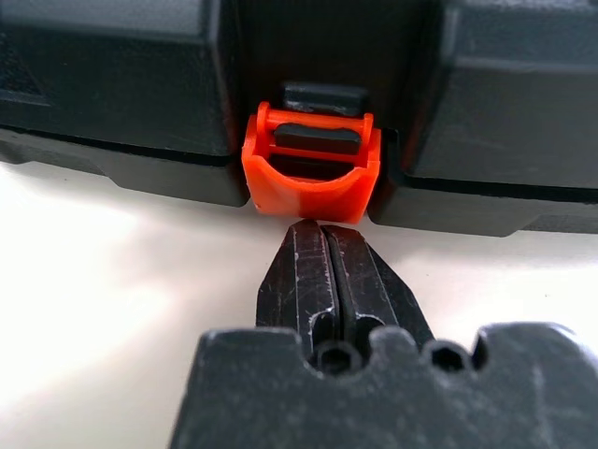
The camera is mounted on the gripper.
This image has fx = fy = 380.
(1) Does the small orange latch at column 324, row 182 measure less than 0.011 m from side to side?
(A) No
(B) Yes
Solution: A
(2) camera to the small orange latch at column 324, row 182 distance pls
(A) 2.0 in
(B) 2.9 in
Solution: B
